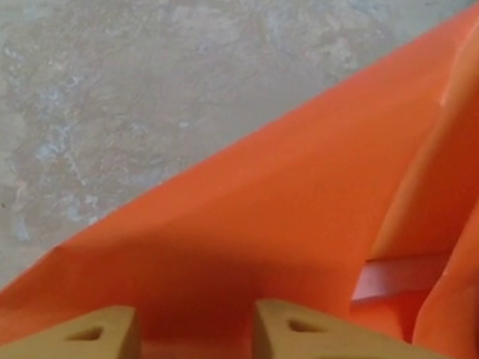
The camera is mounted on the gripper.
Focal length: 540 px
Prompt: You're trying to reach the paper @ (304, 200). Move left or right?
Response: right

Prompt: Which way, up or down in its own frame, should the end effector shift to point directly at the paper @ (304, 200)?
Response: up

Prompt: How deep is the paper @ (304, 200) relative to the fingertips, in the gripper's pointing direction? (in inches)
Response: ~0.3 in

